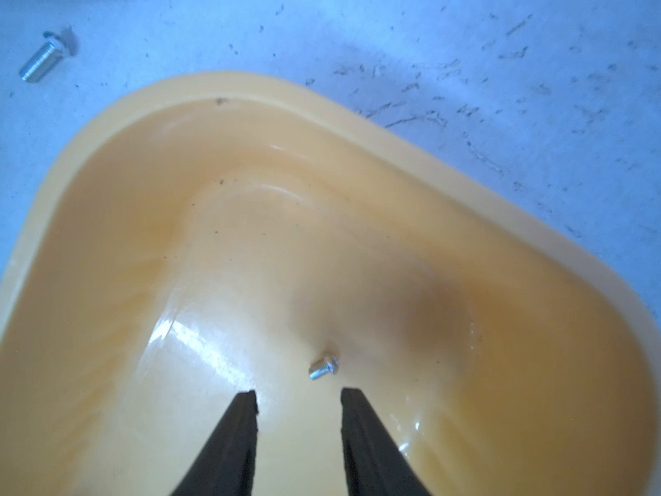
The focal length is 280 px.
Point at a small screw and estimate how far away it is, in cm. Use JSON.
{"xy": [48, 55], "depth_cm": 12.1}
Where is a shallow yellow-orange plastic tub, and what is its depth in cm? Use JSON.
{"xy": [243, 234], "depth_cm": 13.0}
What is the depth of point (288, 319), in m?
0.135
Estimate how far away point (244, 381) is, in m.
0.139
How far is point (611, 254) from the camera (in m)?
0.129
